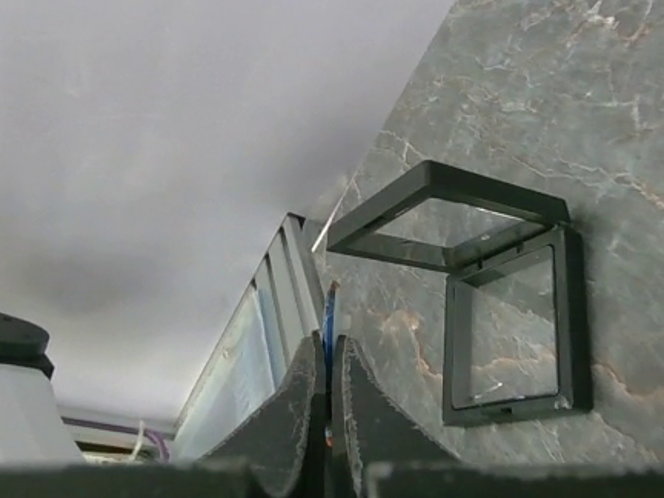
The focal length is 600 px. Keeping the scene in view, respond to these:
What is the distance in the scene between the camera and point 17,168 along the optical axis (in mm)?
452

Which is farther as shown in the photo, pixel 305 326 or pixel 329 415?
pixel 305 326

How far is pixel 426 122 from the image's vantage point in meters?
0.357

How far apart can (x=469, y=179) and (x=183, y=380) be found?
479 millimetres

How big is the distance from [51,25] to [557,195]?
0.342 meters

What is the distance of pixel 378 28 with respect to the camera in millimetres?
440

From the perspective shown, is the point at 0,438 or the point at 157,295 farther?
the point at 157,295

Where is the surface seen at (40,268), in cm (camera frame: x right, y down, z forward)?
(-24.5, 1.6, 50.6)

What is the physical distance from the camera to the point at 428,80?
370 millimetres

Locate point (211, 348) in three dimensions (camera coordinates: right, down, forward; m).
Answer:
(-0.119, 0.098, 0.594)

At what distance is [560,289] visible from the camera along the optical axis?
217 millimetres

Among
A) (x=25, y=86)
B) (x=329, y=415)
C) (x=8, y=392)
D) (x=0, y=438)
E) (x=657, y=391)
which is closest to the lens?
(x=329, y=415)

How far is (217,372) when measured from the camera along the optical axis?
555 mm

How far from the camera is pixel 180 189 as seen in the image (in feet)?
1.603

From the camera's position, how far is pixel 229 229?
0.519 metres

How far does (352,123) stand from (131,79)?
168 millimetres

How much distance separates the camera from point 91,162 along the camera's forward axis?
18.14 inches

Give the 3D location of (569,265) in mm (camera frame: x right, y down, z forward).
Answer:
(87, 6, 219)

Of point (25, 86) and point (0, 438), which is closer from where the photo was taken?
point (0, 438)

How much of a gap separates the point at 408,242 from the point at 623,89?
104 mm

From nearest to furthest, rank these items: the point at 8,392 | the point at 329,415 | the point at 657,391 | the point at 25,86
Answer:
the point at 329,415, the point at 657,391, the point at 8,392, the point at 25,86

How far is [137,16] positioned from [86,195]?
14.8 centimetres

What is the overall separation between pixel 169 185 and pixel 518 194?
1.093ft
